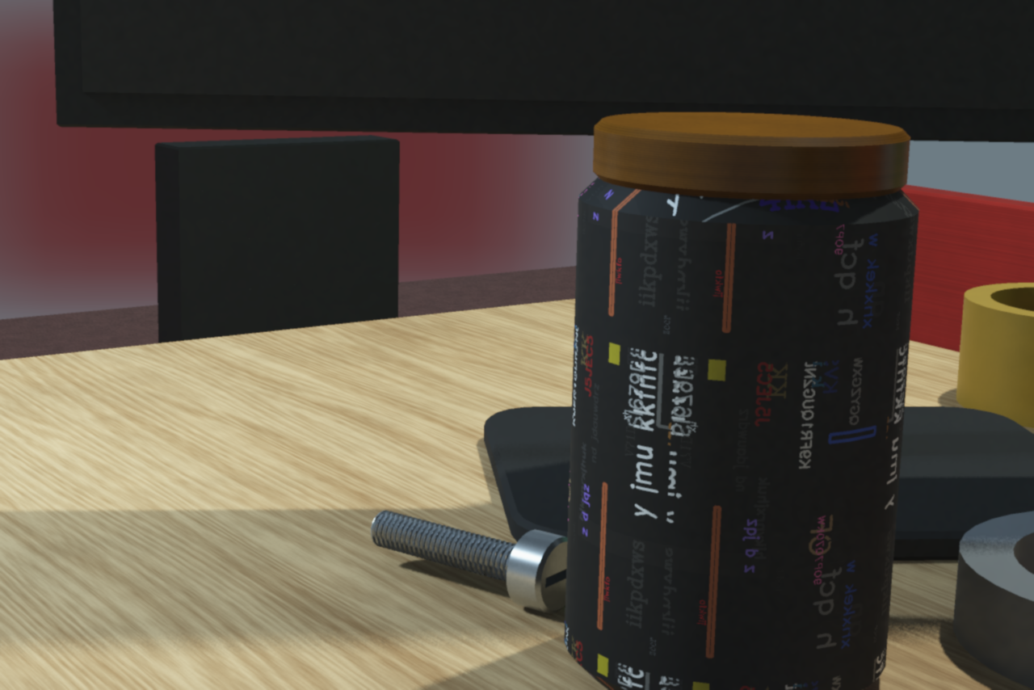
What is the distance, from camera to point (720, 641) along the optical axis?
0.418m

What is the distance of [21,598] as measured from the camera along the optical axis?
501 millimetres

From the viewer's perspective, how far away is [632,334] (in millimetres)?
414

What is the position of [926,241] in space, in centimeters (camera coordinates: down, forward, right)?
(-12.1, 200.5, 48.3)

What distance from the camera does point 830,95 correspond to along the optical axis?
59.8 centimetres

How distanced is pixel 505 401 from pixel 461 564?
0.241m

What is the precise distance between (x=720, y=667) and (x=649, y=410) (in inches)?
2.61

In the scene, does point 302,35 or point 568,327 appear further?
point 568,327

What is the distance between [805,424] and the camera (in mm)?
407

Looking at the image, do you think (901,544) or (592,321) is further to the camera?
(901,544)

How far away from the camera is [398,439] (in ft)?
2.247

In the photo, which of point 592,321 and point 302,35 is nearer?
point 592,321

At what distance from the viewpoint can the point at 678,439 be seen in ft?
1.349

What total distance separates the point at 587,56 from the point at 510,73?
2.8cm

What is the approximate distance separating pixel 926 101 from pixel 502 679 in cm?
27.5

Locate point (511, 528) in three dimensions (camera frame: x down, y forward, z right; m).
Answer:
(0.061, 0.562, -0.002)

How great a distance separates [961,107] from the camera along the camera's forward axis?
604 millimetres

